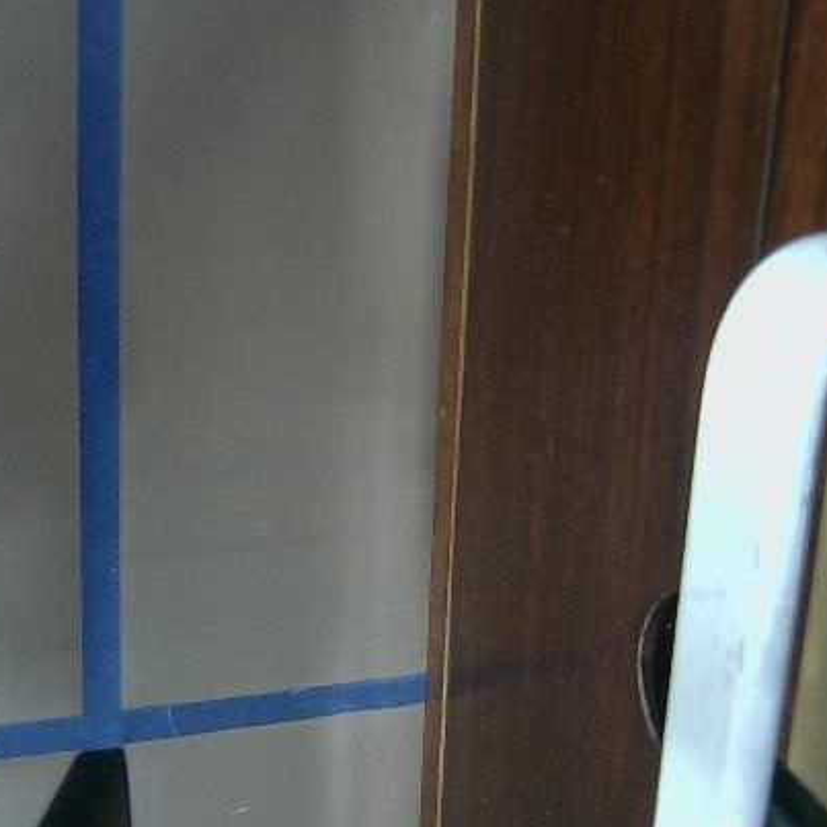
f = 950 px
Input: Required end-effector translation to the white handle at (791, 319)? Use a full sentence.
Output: Head 39 mm to the right, 75 mm up and 43 mm back.
